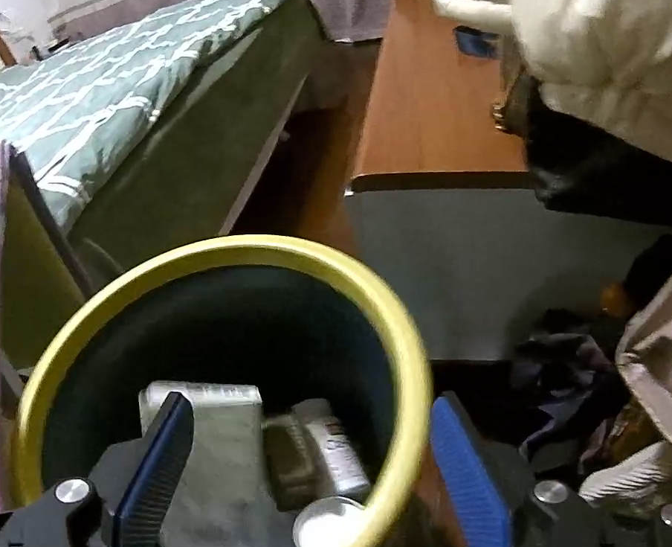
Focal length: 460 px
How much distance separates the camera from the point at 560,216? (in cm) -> Its depth is about 50.8 centimetres.
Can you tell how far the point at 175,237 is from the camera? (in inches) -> Maybe 36.4 inches.
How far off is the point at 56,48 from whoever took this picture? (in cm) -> 261.9 centimetres or so.
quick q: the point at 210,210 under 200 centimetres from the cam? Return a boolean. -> True
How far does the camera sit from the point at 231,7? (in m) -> Estimated at 1.491 metres.
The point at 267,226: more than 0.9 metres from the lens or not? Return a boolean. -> True
